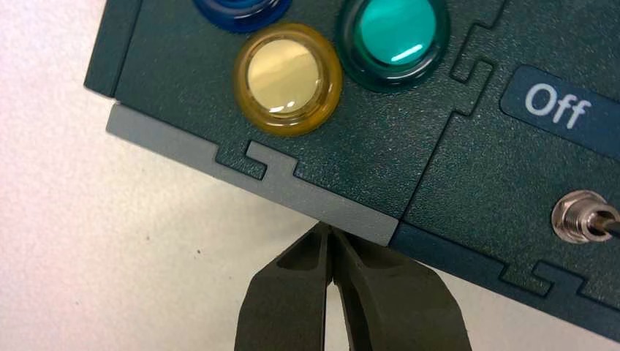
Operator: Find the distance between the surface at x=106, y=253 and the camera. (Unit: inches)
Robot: 8.0 in
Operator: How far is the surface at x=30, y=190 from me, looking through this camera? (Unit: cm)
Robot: 20.0 cm
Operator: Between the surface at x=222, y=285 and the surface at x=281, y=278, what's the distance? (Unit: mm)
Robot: 138 mm
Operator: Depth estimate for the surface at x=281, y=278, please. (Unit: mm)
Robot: 84 mm
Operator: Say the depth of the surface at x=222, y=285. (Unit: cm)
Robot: 20.5 cm
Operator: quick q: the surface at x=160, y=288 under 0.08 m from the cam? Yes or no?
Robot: no
